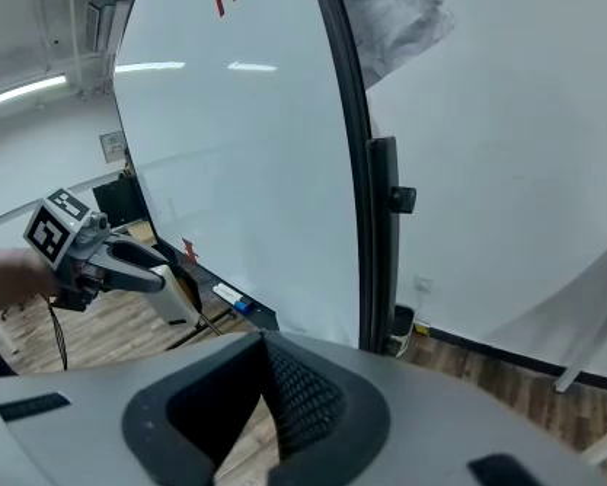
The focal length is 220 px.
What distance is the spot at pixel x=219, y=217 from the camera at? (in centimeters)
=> 45
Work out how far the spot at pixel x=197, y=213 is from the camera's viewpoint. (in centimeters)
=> 52
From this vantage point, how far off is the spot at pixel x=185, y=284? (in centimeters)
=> 29
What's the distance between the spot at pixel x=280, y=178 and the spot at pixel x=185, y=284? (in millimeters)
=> 207
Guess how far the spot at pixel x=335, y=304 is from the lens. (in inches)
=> 13
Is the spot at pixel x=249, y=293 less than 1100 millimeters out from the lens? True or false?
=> True
